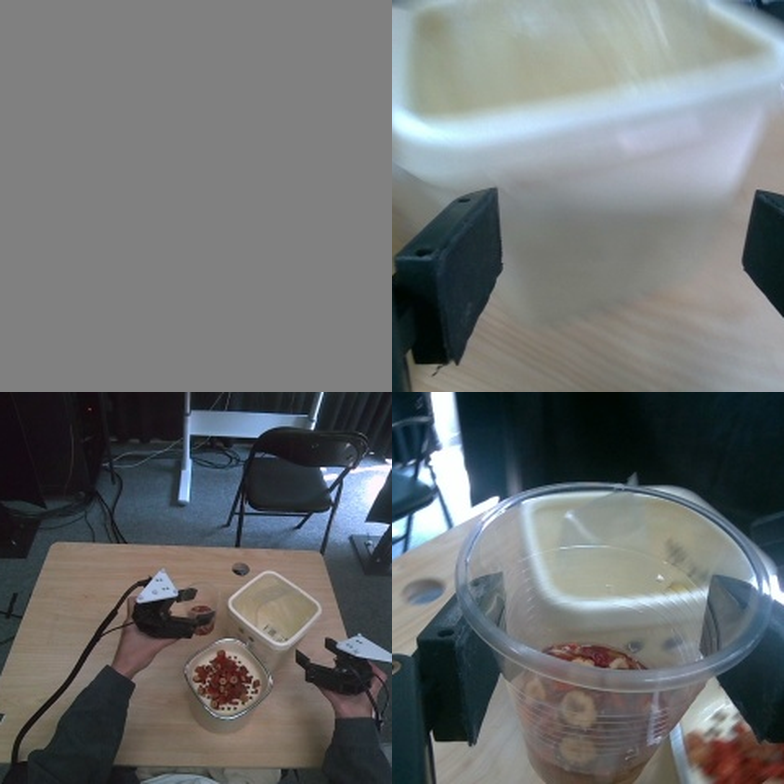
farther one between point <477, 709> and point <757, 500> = point <757, 500>
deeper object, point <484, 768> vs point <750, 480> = point <750, 480>
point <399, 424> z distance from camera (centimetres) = 84
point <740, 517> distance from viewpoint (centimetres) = 122
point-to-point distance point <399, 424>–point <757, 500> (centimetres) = 106
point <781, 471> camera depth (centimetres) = 108
